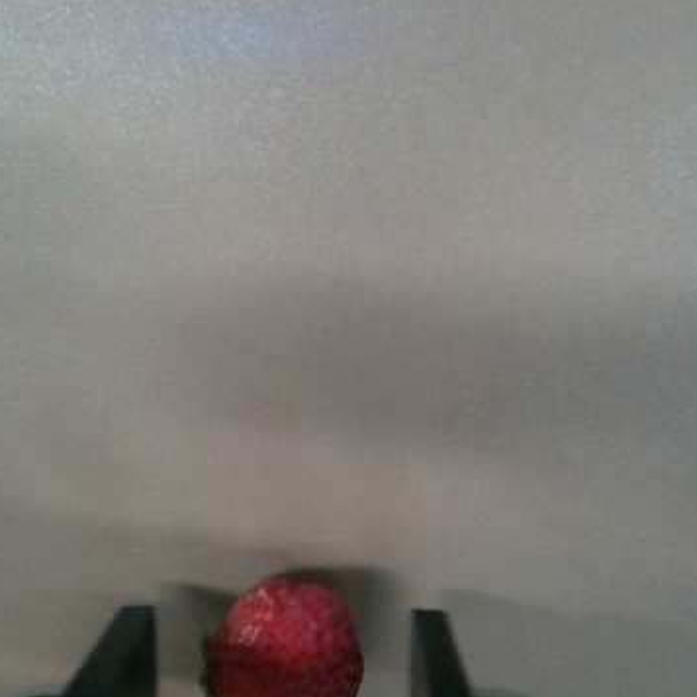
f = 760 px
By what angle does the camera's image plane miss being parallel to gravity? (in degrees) 78
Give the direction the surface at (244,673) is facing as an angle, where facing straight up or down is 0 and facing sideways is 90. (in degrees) 25
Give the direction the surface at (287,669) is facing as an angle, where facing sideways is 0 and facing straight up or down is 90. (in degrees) 71
